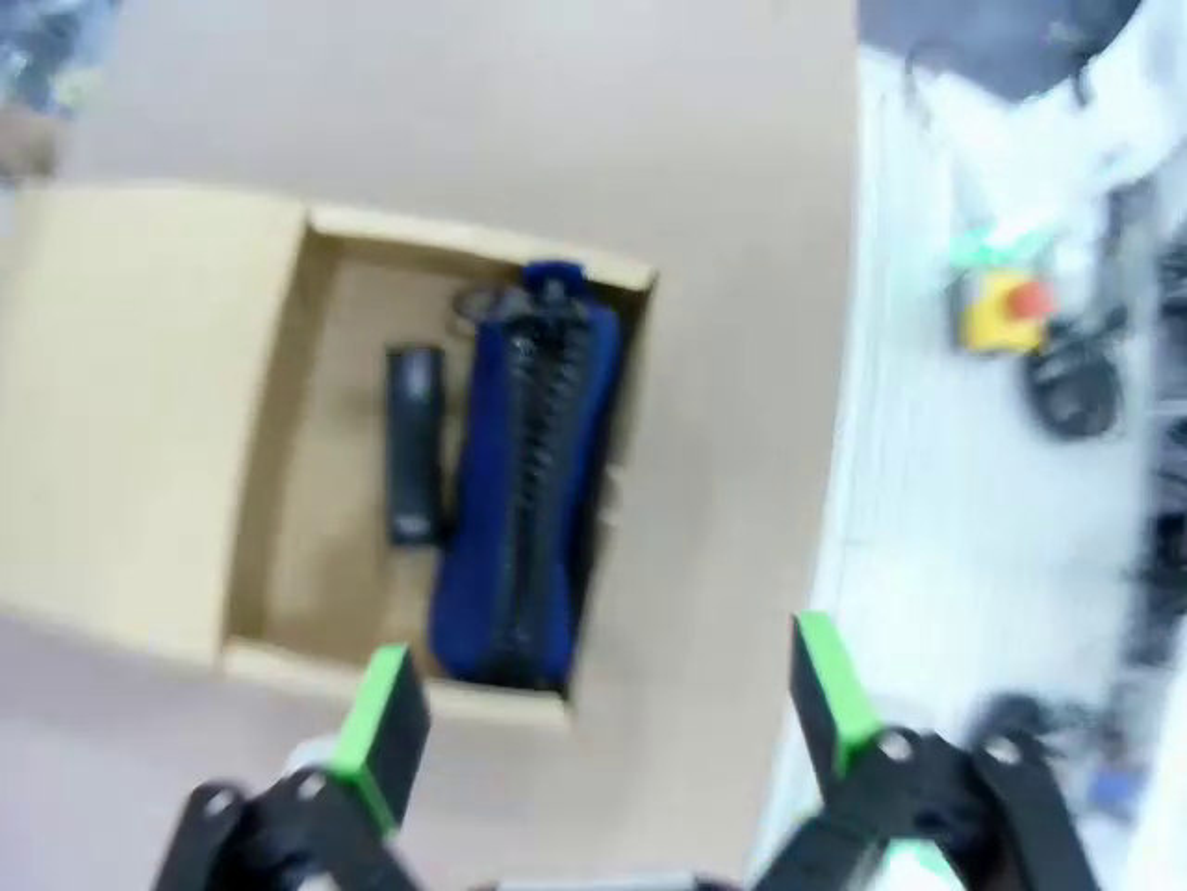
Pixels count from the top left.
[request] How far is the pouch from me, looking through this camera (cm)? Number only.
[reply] 29.6
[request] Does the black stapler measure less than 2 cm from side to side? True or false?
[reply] false
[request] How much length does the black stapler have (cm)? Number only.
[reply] 10.8
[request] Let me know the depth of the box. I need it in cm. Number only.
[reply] 27.9
